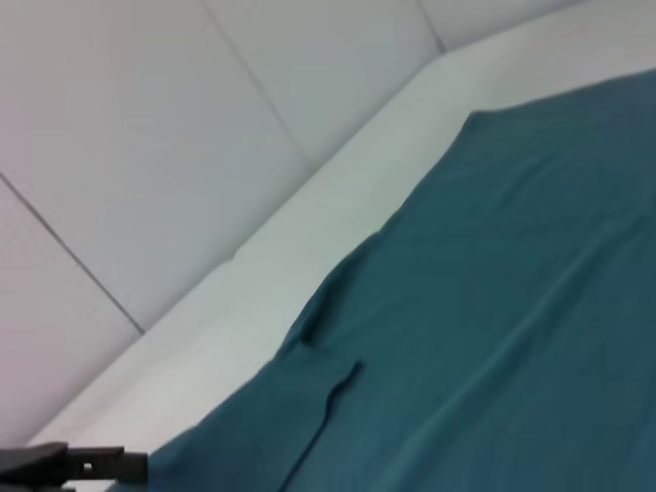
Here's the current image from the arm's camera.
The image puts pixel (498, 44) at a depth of 103.0 centimetres.
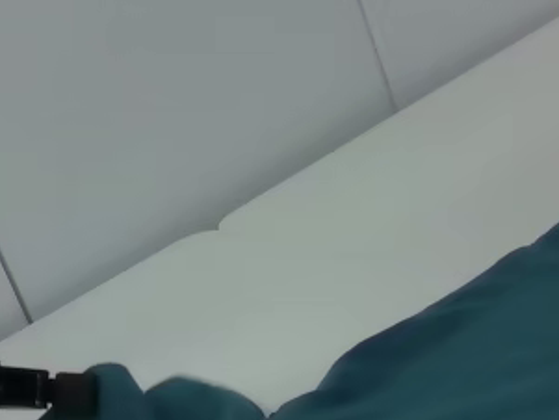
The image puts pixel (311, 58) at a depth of 98.3 centimetres.
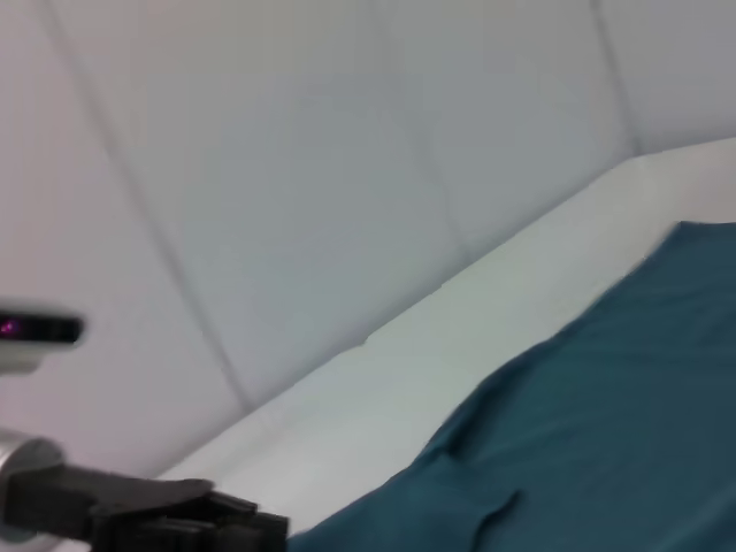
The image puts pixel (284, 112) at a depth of 88.6 centimetres.
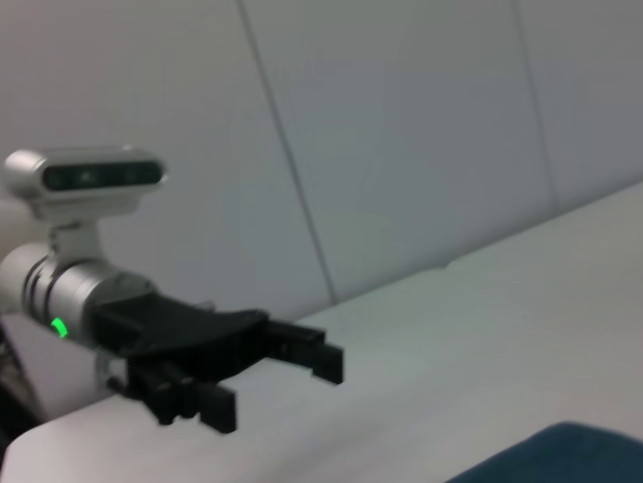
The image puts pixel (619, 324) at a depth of 60.1 centimetres.
